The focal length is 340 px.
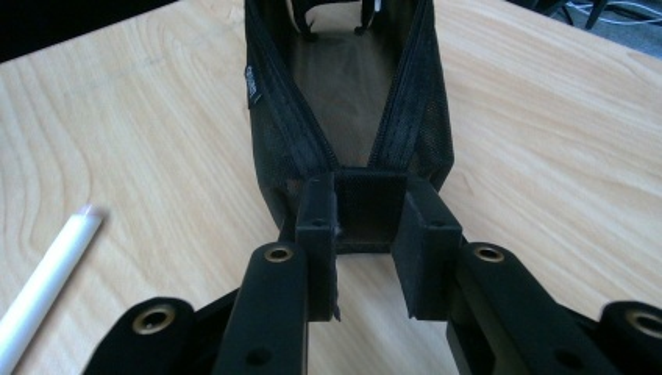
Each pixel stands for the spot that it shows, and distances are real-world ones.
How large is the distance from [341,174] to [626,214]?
16.0cm

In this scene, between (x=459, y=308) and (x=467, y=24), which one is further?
(x=467, y=24)

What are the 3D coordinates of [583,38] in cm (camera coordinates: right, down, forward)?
(19.3, -11.4, 25.7)

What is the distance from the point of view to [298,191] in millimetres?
102

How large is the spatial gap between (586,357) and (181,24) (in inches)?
13.49

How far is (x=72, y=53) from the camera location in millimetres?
276

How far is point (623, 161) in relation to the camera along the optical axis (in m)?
0.18

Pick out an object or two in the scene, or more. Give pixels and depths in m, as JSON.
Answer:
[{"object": "white stick", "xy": [42, 288], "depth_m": 0.144}, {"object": "pouch", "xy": [352, 102], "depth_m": 0.221}]

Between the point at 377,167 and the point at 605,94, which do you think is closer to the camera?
the point at 377,167

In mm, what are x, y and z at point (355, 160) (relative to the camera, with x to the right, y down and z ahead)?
(14, -15, 190)

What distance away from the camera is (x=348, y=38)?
266mm

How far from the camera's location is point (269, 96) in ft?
0.37

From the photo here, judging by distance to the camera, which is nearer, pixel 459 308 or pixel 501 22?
pixel 459 308

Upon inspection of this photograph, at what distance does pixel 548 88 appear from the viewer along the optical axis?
224 millimetres

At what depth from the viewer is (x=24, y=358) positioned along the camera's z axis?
13.7 centimetres

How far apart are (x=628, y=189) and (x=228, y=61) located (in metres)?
0.26

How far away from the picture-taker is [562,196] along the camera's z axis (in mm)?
173

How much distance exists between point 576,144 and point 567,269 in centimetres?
8.4
